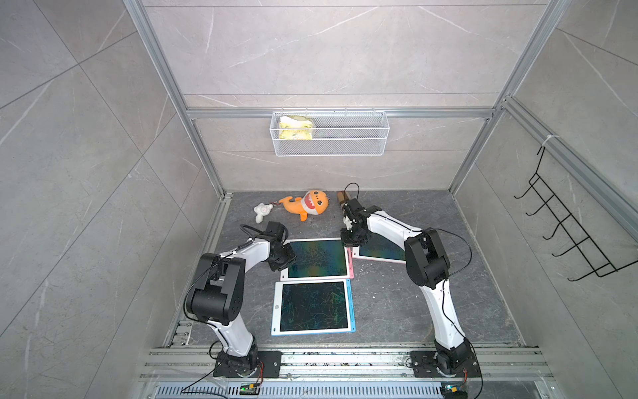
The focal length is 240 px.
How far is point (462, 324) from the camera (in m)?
0.829
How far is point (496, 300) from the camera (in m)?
0.885
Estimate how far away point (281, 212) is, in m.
1.147
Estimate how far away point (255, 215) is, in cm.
110.8
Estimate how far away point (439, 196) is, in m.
1.225
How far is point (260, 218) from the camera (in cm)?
110.0
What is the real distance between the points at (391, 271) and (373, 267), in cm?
7.4
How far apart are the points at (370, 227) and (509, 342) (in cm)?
60.6
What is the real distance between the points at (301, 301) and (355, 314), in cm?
19.5
